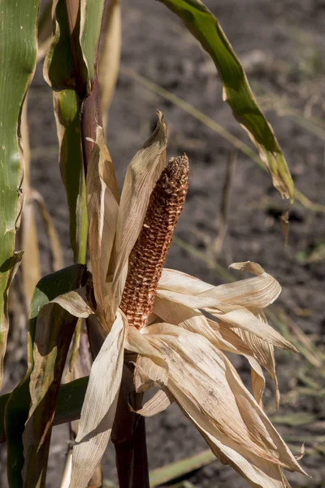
Give the depth of the dried corn cob seen at (154, 241) relative to the camera.
a) 36.7 inches
b) 52.6 inches
a) 36.7 inches

What is the distance between the camera and the green corn leaf blade seen at (73, 167)?
a) 83.0 inches
b) 39.7 inches
b) 39.7 inches

Let me know the depth of the pale husk leaf seen at (101, 221).
a) 21.5 inches
b) 60.4 inches
c) 101.3 inches
d) 36.0 inches
d) 36.0 inches

Please tell me the depth of the point at (262, 333) as seen from the camera.
a) 37.3 inches
b) 17.9 inches
a) 37.3 inches

